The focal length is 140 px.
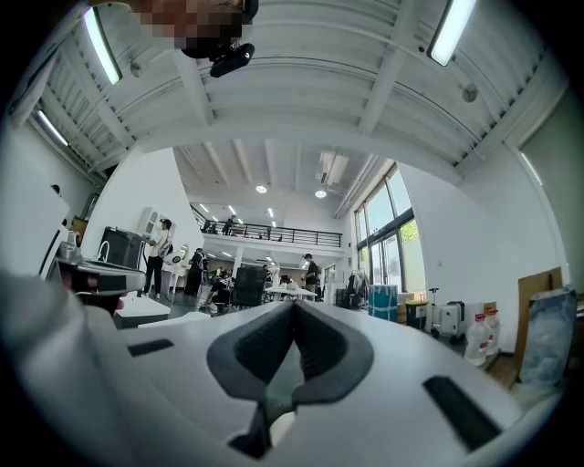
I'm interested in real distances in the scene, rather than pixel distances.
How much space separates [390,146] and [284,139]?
1.31m

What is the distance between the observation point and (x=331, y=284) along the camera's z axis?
6769mm

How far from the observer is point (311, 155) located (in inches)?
213.20

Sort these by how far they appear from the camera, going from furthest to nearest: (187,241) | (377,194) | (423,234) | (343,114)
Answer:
(377,194), (187,241), (423,234), (343,114)

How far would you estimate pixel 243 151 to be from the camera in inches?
224.78

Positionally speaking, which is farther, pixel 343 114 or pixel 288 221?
pixel 288 221

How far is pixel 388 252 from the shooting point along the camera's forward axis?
4.02 meters

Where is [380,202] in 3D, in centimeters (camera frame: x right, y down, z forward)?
(326.3, -118.0, 473.8)

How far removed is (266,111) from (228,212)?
703.9 centimetres

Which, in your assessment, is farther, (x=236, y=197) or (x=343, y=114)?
(x=236, y=197)

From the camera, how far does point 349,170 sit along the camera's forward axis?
5416mm

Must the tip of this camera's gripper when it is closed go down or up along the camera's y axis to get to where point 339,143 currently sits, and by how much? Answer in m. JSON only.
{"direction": "up", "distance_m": 1.129}

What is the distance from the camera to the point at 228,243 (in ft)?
22.91

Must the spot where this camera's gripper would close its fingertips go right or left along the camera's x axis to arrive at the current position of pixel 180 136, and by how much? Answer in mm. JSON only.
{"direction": "left", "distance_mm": 1569}

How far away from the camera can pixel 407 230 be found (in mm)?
3244

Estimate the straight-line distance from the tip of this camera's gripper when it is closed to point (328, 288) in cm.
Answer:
760.8

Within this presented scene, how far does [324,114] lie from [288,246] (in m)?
6.14

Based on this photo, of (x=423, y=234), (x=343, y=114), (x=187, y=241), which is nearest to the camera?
(x=343, y=114)

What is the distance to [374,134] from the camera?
1.35m

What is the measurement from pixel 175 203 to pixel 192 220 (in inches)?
42.50

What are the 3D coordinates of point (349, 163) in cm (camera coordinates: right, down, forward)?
(223.2, -285.0, 513.0)

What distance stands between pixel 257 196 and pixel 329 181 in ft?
12.99

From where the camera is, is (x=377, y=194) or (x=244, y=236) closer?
(x=377, y=194)

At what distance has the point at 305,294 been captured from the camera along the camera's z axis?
1518 mm

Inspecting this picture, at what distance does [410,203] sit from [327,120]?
336.5 centimetres

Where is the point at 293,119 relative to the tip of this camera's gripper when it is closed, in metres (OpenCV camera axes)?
(-0.011, -1.399, 1.253)

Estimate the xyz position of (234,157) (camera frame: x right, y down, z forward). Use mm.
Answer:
(-2948, -3722, 5995)
